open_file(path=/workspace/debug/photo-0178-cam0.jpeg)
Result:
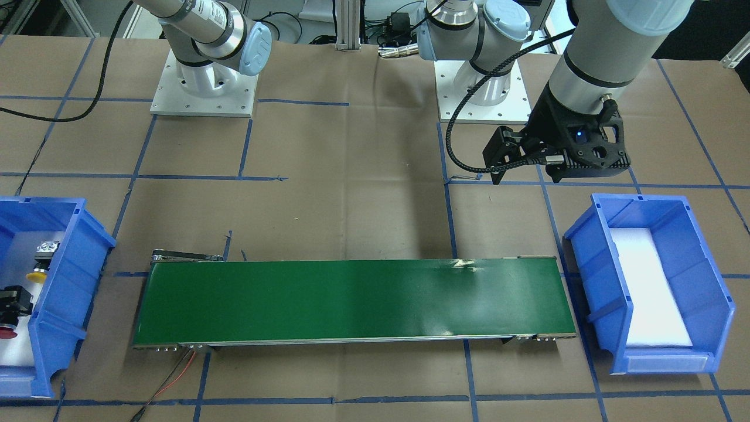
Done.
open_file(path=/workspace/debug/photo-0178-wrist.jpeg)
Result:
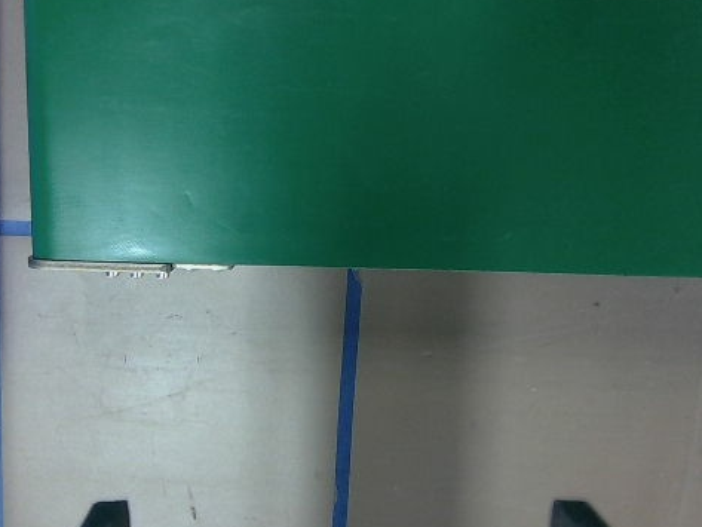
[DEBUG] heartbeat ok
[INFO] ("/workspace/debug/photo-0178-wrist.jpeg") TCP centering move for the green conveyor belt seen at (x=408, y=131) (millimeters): 48 right, 106 up
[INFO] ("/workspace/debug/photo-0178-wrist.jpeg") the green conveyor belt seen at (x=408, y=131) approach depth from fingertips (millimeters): 227
